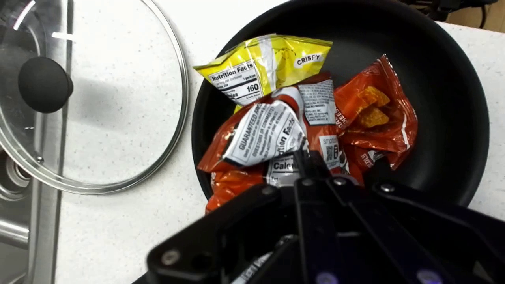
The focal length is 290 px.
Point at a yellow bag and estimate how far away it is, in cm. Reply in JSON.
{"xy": [274, 60], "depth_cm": 25.6}
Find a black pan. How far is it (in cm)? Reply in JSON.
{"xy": [372, 28], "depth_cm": 29.5}
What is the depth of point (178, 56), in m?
0.342
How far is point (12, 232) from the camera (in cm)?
51.0
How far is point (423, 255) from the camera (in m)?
0.075
